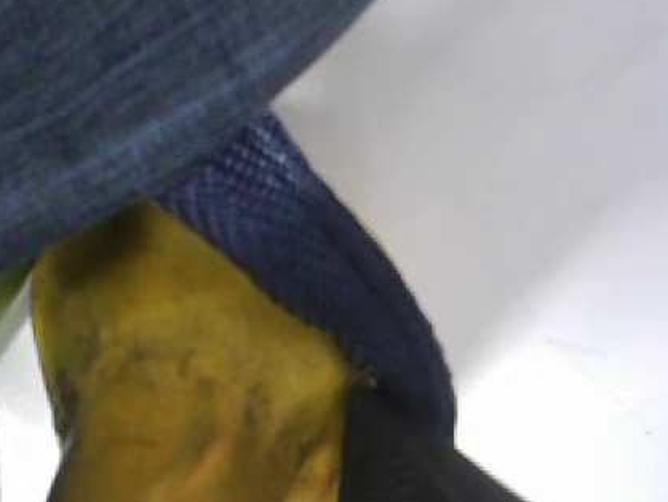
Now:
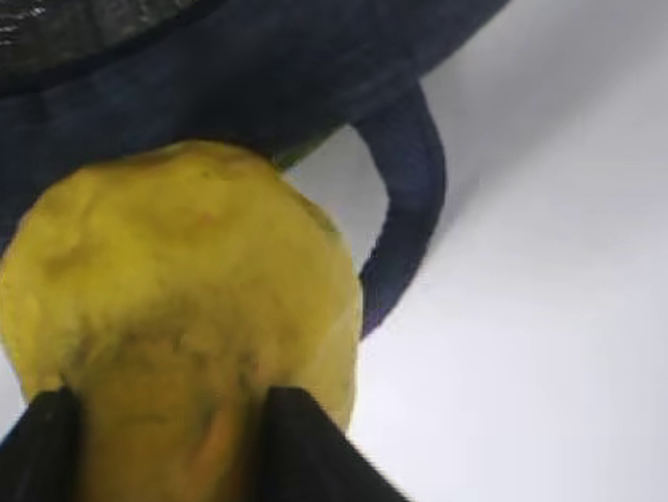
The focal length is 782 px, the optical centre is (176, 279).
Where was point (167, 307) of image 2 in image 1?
moved
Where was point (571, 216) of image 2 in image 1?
[479, 278]
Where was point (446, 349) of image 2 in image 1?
hidden
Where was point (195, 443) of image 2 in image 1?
moved
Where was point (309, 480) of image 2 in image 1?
on the gripper
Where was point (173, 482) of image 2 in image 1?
moved
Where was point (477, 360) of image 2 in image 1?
hidden
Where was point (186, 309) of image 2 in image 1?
moved
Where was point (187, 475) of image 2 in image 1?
moved
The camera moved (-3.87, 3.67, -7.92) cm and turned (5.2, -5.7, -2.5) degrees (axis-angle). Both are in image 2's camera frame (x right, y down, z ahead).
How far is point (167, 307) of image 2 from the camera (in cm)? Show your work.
In image 1: it moved, so can't triangulate
Depth ≈ 12.6 cm
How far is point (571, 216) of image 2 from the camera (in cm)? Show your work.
In image 1: (479, 278)
Lens distortion: small
Without the rotation = (479, 278) rotated by (-5.2, 5.7, 2.5) degrees = (572, 366)
Shift in y = 366 - 216 = 150 px
Pixels from centre = 366 - 279 = 87 px
Depth = (focal length × move down - pixels from centre × move ahead) / shift = (782 × 3.67 - 87 × (-7.92)) / 150 = (2869.94 - (-689.04)) / 150 = 3558.98 / 150 = 23.7 cm
